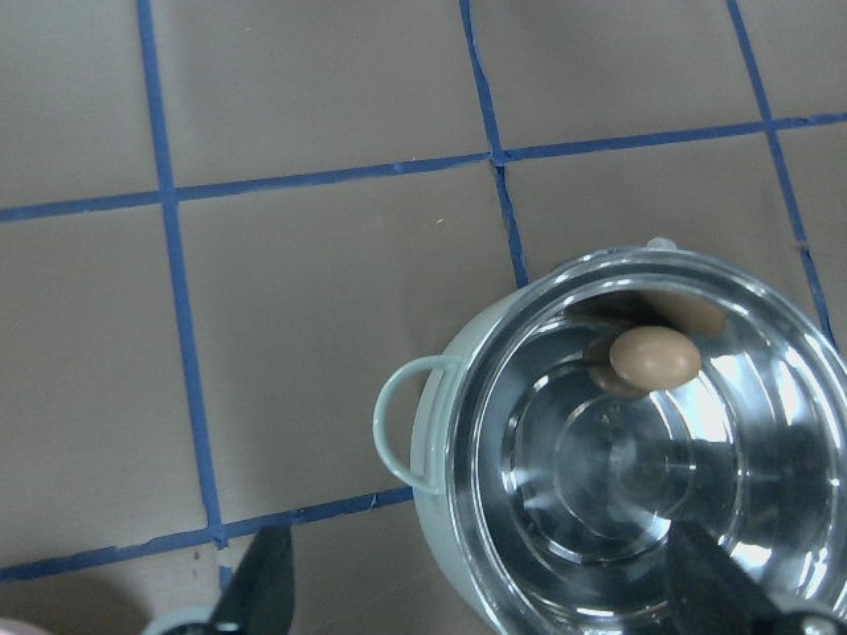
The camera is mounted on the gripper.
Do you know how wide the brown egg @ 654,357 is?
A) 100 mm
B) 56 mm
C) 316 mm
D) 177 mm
B) 56 mm
